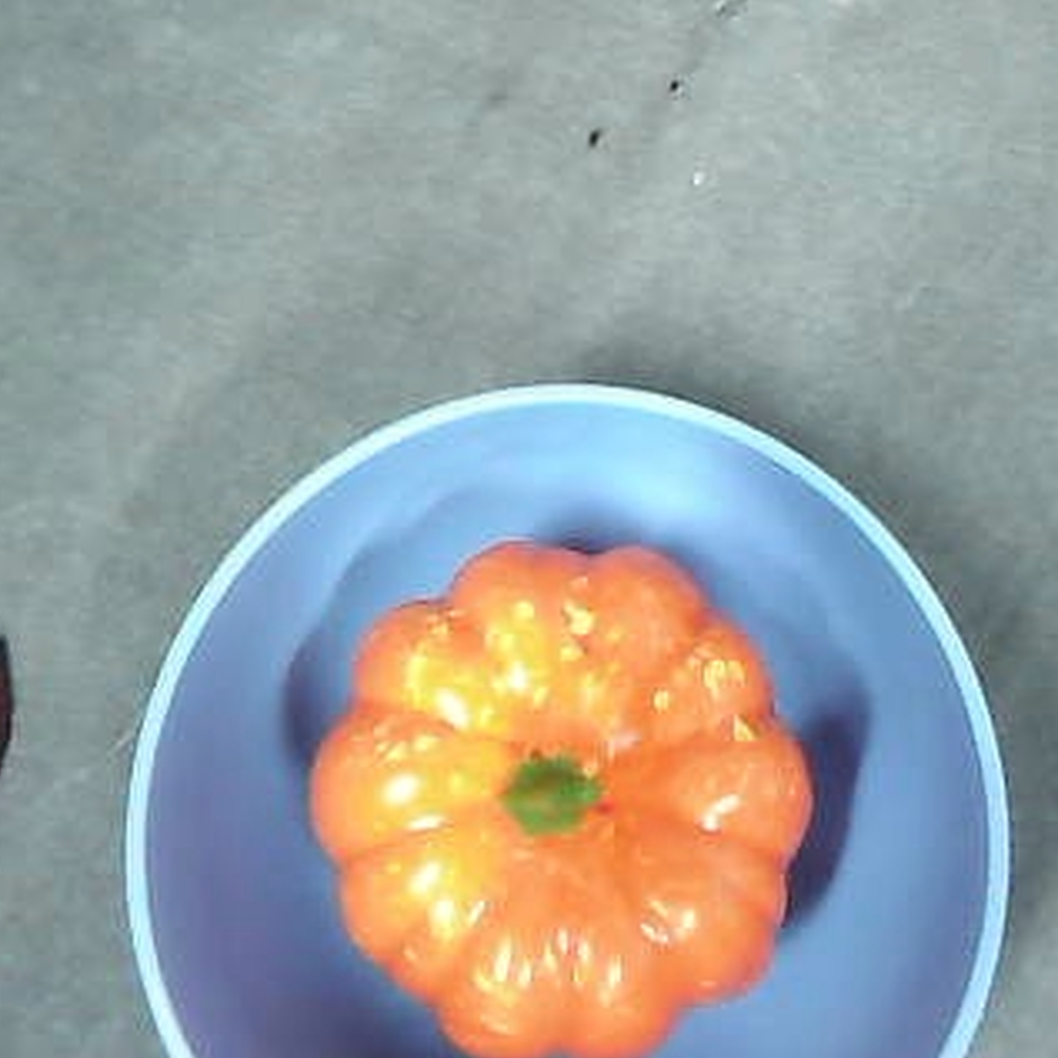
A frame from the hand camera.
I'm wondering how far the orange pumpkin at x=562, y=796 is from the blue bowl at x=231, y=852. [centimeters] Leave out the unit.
6.5

